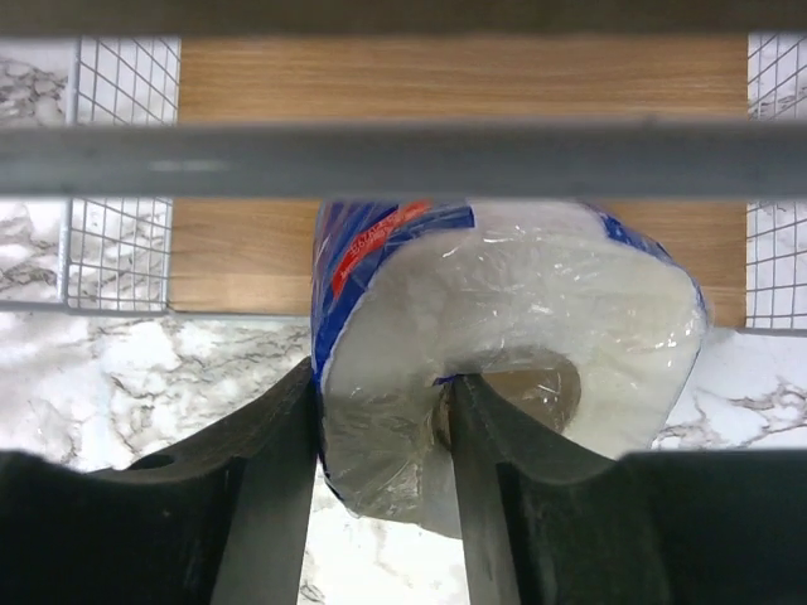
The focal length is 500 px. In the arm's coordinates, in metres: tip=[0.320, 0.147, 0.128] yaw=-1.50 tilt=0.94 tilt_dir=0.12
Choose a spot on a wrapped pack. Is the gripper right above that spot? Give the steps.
Wrapped pack: pixel (530, 328)
Going straight down, the gripper lands at: (386, 370)
Offset right in the picture ≈ 0.037 m
Offset up in the picture ≈ 0.011 m
Picture right, in the arm's axes = (cos(yaw), sin(yaw)) = (cos(-1.50), sin(-1.50)) = (0.071, -0.997)
Picture up, in the arm's axes = (-sin(yaw), cos(yaw)) = (0.997, 0.071)
Move = offset right × picture right + offset up × picture up = 0.037 × (0.071, -0.997) + 0.011 × (0.997, 0.071) = (0.014, -0.036) m
New position = tip + move = (0.320, 0.147) + (0.014, -0.036) = (0.334, 0.111) m
Length of the move = √(0.014² + (-0.036)²) = 0.039 m
Lined up (within 0.02 m)? 0.039 ≥ 0.02, so no
